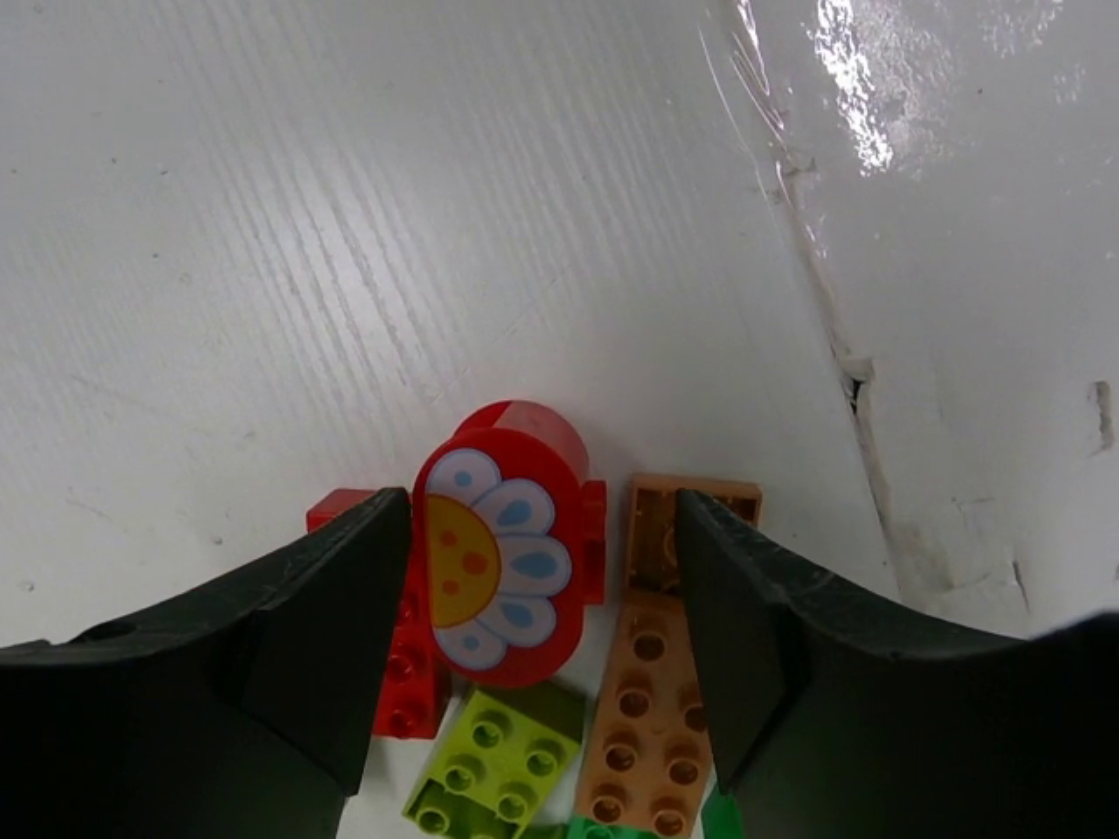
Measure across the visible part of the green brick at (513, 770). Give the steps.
Physical size ~ 3.1 cm
Opposite edges: (451, 731), (548, 793)
Apparent size = sqrt((548 - 451)**2 + (793 - 731)**2) = 115 px
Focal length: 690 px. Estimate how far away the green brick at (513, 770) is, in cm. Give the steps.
Distance from the camera = focal length * physical size / apparent size = 690 * 3.1 / 115 = 18.6 cm
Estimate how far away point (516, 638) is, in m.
0.158
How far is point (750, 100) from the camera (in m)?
0.154
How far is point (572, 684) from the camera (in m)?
0.194
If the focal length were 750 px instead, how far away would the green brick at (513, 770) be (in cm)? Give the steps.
Distance from the camera = focal length * physical size / apparent size = 750 * 3.1 / 115 = 20.2 cm
